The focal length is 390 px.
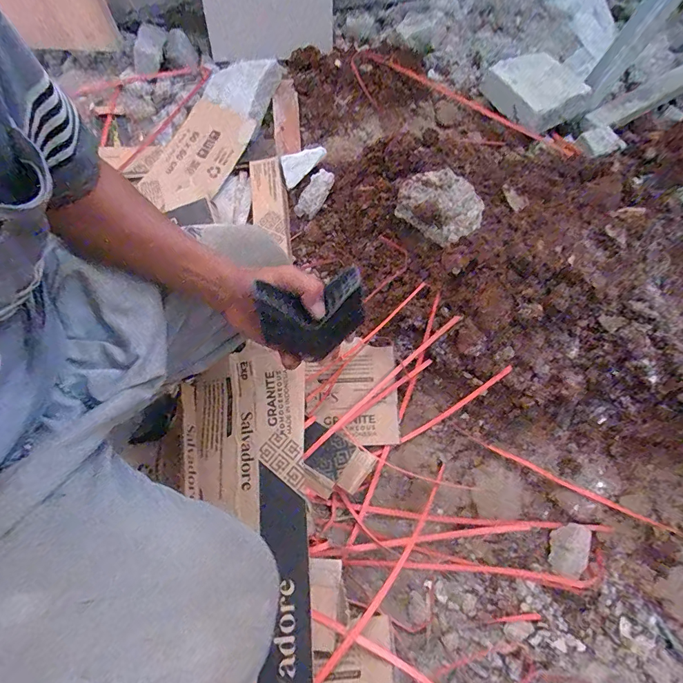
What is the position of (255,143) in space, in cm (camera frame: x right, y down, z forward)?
(-22.0, -50.6, 100.3)

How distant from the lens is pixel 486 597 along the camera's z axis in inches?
23.09

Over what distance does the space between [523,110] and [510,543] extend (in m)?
0.993

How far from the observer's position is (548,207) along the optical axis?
31.36 inches

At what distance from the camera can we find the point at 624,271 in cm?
69.0

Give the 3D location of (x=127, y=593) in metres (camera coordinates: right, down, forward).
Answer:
(-0.136, 0.160, 0.249)

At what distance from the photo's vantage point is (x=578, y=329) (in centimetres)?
66.6

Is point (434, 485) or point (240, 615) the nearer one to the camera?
point (240, 615)

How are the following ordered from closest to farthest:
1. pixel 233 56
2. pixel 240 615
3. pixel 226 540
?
pixel 240 615, pixel 226 540, pixel 233 56

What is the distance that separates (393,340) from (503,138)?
66.0cm

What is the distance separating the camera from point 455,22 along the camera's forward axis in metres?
1.172

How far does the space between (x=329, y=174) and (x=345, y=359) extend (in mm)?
424

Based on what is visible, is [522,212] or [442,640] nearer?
[442,640]

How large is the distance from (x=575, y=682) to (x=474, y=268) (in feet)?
2.030

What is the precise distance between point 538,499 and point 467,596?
0.616ft

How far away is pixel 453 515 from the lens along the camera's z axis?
0.619m

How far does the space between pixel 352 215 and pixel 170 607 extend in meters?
0.701

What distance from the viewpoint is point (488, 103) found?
1.090 meters

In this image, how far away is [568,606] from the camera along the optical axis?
0.583m

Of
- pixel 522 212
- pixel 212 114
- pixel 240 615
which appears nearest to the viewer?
pixel 240 615

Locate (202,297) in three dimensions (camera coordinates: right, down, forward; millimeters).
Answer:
(-148, -47, 417)

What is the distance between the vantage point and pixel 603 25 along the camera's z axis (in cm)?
118.8

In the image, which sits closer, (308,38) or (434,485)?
(434,485)
